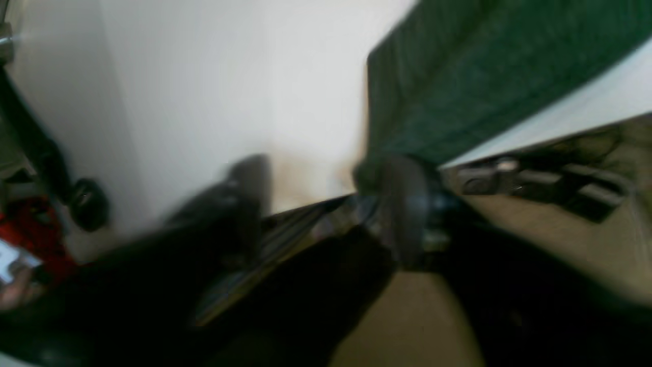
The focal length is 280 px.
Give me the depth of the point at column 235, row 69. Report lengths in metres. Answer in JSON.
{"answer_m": 0.191}

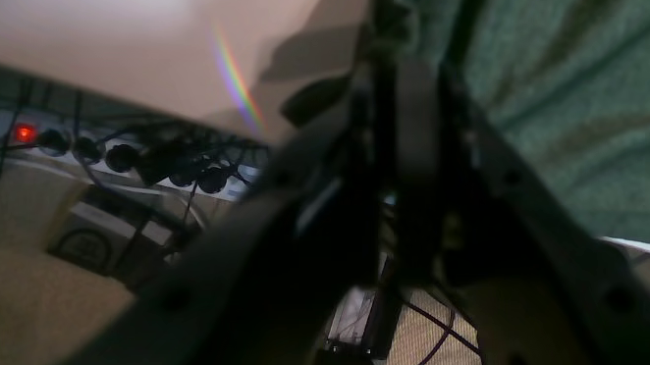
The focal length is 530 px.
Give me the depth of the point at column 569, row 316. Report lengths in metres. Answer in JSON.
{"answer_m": 0.060}

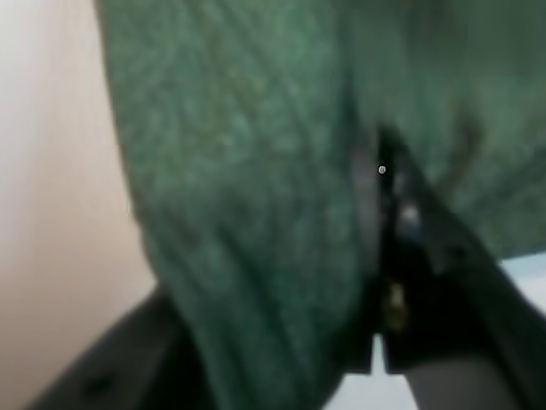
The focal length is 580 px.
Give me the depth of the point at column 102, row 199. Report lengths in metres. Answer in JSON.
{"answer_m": 0.231}

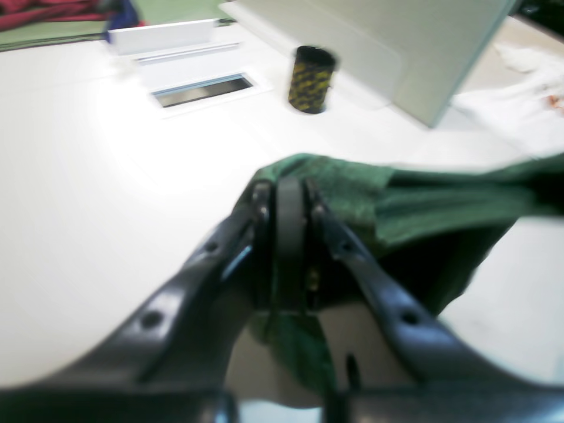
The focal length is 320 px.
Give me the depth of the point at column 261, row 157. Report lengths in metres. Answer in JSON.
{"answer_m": 0.479}

